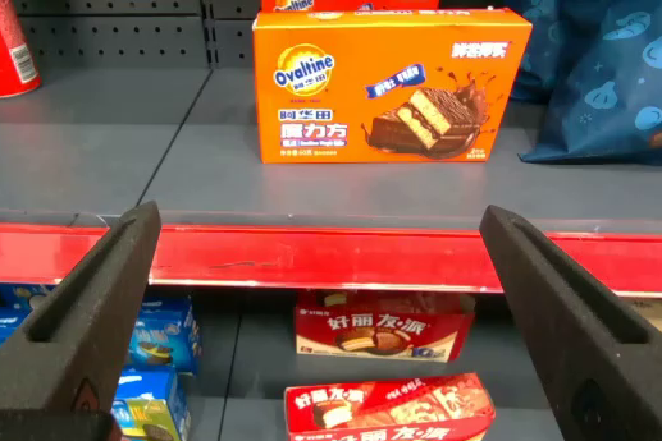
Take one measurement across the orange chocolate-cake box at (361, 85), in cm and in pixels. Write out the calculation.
Physical size ≈ 17.0 cm
Edges: (257, 87), (512, 84)
Size in pixels = √((512 - 257)² + (87 - 84)²) = 255 px
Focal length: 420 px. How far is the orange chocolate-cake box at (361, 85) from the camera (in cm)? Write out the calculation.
Distance from the camera = focal length · physical size / size in pixels = 420 · 17.0 / 255 = 28.0 cm
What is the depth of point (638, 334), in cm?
7.9
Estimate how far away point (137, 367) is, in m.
0.49
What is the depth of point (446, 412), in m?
0.47
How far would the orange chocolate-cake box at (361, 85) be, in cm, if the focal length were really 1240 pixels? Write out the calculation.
Distance from the camera = focal length · physical size / size in pixels = 1240 · 17.0 / 255 = 82.7 cm
